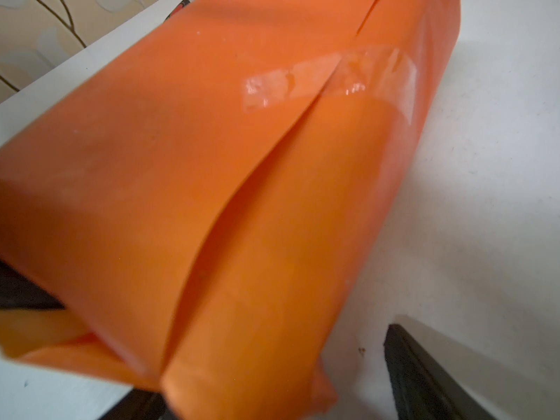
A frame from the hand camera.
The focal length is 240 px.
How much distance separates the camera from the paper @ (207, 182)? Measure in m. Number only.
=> 0.068
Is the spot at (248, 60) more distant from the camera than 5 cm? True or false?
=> True
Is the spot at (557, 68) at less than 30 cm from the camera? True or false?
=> True
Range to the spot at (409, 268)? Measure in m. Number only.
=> 0.107
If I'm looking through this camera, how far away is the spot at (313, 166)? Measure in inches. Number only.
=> 2.6
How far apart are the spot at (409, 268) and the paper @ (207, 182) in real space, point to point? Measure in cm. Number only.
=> 9.6
